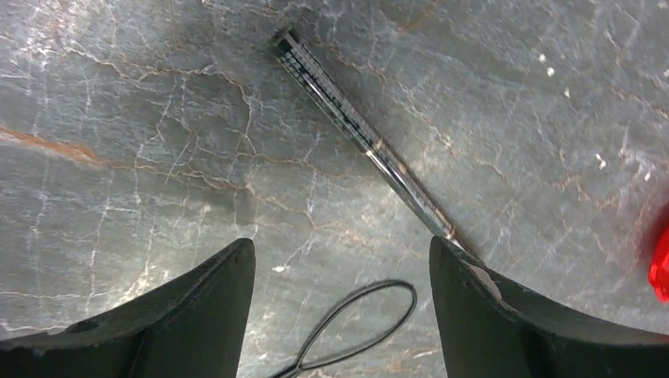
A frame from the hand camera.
<question>Is it the case that the surface at (532, 274) is closer to the camera than the surface at (108, 221)? (Y/N)</question>
<answer>N</answer>
<question>Is it the case that the surface at (154, 41) is closer to the camera than the surface at (440, 205)? (Y/N)</question>
<answer>Y</answer>
<question>Is it the case that the surface at (479, 9) is closer to the camera than the surface at (209, 216)? (Y/N)</question>
<answer>Y</answer>
<question>Looking at this photo, what's the depth of the surface at (429, 224) in centimeters?</question>
<answer>17.8cm</answer>
<question>Please determine how far apart the surface at (108, 221) and the surface at (532, 274) are. Report lengths in centimeters.</question>
<answer>20.1cm</answer>
